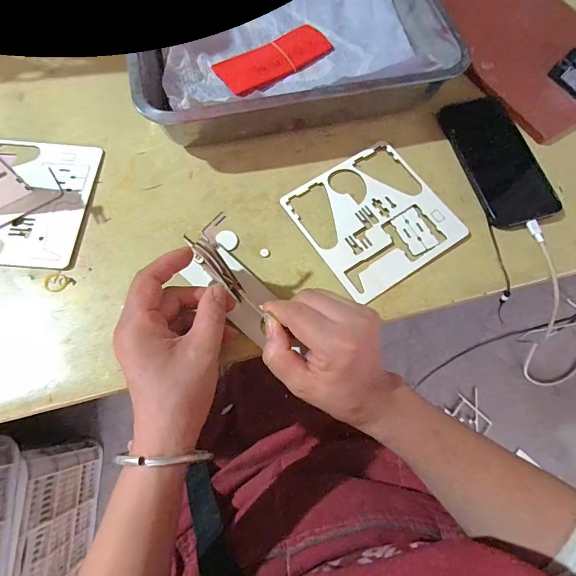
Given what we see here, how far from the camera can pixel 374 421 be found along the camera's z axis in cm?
28.0

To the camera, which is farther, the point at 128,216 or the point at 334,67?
the point at 334,67

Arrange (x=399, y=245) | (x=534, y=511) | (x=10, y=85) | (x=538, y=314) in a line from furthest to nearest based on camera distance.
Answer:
(x=538, y=314) → (x=10, y=85) → (x=399, y=245) → (x=534, y=511)

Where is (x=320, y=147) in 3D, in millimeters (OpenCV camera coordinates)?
(36, -158, 404)

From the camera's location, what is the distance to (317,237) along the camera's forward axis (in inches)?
14.40

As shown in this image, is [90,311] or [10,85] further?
[10,85]

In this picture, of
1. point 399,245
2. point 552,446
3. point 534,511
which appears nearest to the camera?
point 534,511

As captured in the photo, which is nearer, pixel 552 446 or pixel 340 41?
pixel 340 41

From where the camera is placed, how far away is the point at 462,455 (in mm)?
280

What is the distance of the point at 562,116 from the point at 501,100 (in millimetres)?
70

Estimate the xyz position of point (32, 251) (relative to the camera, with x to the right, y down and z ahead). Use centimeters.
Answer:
(-24.7, -3.6, 34.5)

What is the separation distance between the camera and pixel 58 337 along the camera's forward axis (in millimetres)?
325

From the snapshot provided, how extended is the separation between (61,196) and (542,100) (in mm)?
551

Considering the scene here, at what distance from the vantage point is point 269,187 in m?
0.38

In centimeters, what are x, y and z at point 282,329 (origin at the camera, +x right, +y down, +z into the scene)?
(-0.4, 3.2, 28.0)

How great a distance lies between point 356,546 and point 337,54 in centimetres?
53.1

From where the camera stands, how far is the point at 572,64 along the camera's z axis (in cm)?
41.7

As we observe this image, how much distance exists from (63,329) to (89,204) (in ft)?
0.43

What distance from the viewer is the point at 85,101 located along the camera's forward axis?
16.22 inches

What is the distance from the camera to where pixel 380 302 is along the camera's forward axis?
344 millimetres

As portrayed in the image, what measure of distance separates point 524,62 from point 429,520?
20.94 inches

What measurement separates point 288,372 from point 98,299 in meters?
0.20

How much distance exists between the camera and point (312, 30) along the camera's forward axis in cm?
45.2
